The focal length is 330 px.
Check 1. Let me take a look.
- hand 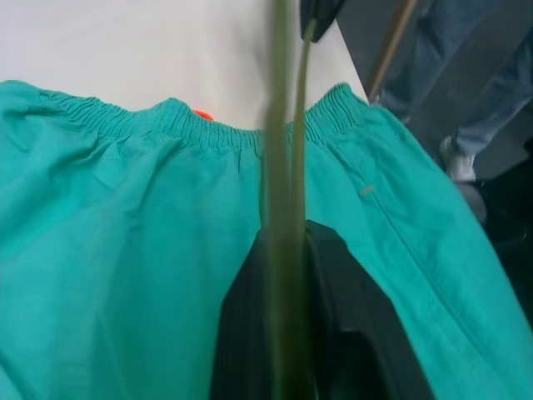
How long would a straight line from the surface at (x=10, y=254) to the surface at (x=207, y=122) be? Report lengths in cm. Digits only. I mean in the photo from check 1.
13.3
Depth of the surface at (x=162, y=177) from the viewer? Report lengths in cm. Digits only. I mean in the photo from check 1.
19.4
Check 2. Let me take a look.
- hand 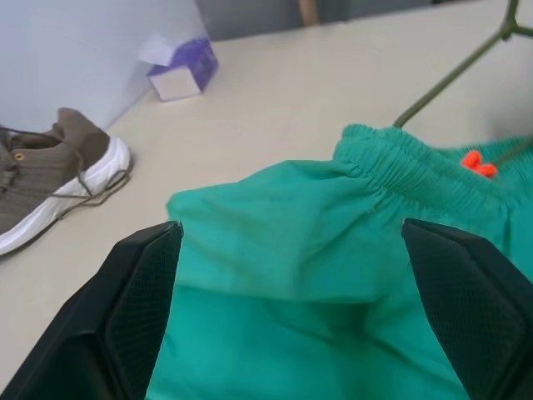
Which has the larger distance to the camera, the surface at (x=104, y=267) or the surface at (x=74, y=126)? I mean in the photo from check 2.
surface at (x=74, y=126)
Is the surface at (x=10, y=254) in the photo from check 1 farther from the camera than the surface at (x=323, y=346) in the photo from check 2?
No.
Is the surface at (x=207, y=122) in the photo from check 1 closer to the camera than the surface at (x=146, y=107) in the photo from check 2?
Yes.
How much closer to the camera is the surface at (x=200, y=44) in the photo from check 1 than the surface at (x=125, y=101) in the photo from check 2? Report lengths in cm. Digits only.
37.4
